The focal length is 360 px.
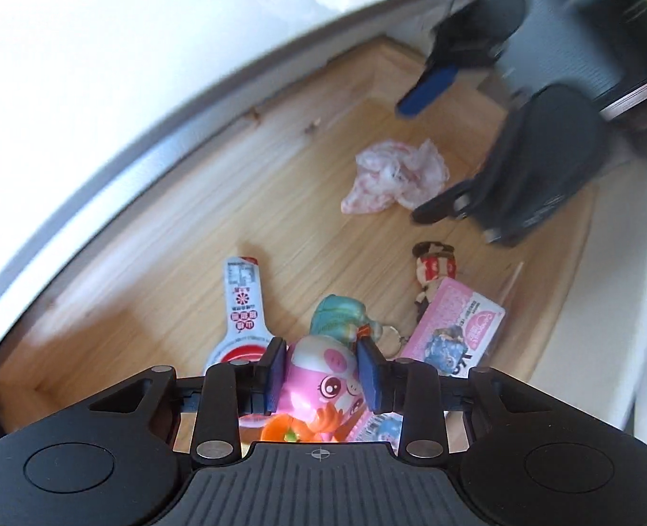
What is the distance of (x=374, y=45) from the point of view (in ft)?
0.92

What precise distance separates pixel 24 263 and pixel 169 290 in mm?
173

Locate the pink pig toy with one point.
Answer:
(318, 374)

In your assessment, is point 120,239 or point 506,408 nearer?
point 506,408

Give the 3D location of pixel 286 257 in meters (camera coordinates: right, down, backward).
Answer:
(-0.026, -0.004, -0.257)

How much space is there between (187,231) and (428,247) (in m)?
0.17

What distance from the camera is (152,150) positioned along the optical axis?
0.292 feet

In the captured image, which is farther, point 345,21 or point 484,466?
point 345,21

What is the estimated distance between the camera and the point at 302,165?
0.931ft

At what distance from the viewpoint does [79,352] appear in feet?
0.70

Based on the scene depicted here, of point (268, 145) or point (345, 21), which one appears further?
point (268, 145)

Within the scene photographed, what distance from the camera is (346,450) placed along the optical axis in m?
0.06

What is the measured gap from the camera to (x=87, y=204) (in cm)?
8.1

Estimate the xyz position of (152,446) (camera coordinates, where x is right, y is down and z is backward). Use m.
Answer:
(-0.033, 0.035, -0.058)

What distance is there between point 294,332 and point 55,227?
0.585ft

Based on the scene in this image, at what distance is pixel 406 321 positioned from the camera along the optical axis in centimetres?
24.5

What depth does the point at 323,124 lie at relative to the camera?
0.30 meters

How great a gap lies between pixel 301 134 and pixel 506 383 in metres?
0.26
